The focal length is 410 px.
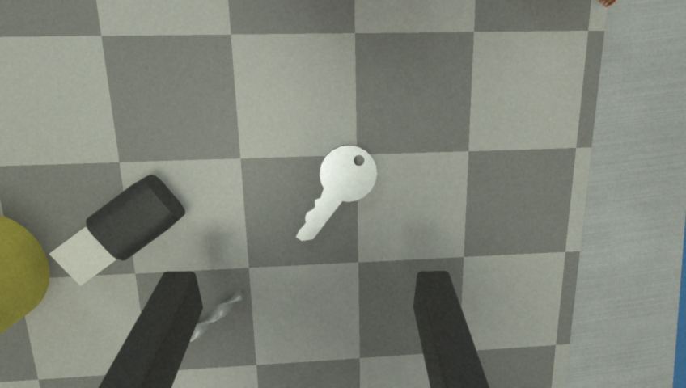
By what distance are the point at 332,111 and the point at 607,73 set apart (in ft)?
0.345

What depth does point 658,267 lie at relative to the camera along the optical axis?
0.575ft

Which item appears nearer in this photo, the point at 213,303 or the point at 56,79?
the point at 56,79

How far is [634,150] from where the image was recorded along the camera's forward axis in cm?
16.3

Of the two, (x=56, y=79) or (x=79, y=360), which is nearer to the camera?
(x=56, y=79)

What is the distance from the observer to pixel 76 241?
140 millimetres

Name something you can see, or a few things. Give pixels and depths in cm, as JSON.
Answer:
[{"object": "plug", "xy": [120, 229], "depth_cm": 13.9}, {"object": "key", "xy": [339, 186], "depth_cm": 15.1}]

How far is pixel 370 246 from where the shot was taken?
160mm

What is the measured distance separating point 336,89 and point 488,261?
91 millimetres

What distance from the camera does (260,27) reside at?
0.459 feet

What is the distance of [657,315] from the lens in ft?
0.592

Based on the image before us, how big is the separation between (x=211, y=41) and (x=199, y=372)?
0.418 ft

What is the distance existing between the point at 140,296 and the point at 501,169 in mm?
147

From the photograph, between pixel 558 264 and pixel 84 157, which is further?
pixel 558 264

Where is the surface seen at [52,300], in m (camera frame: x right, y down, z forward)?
(-0.109, 0.040, 0.155)

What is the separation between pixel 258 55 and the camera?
142 millimetres

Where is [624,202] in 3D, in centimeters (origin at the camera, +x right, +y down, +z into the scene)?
(11.4, 0.3, 16.7)

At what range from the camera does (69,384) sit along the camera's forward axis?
16.3cm
